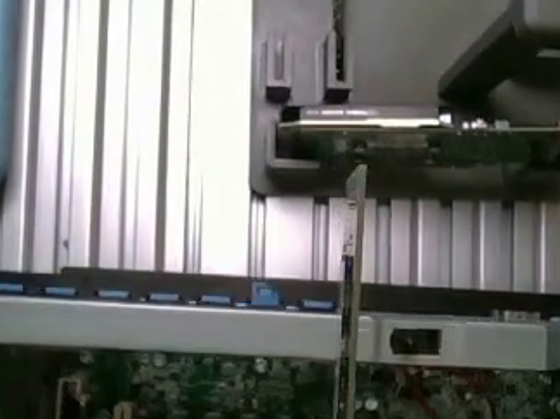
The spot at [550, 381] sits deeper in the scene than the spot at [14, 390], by 7.9 cm.
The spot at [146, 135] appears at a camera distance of 42.8 cm.
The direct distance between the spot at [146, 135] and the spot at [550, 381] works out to 28.8 cm.
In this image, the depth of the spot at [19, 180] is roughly 41.9 cm.
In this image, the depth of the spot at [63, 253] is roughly 41.5 cm.
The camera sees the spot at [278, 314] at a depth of 25.1 cm.
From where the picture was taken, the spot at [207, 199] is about 42.4 cm away.
